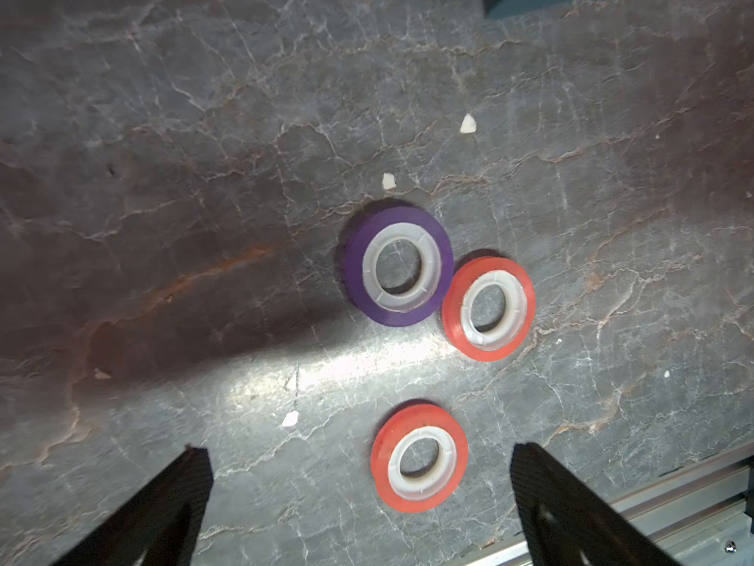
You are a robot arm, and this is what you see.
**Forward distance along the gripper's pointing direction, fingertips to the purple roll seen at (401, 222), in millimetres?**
79mm

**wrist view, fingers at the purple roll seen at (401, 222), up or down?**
up

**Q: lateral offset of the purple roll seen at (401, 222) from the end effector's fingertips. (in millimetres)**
right: 18mm

